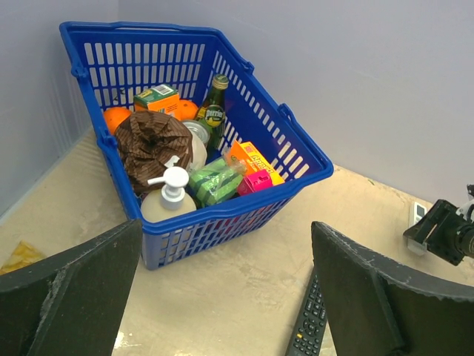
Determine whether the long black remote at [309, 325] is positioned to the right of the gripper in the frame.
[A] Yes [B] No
A
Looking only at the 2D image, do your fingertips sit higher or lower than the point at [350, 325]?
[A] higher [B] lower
A
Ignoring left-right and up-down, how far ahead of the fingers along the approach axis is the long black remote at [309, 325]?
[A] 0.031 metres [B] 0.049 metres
B
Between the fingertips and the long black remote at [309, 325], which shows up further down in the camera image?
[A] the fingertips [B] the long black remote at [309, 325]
B
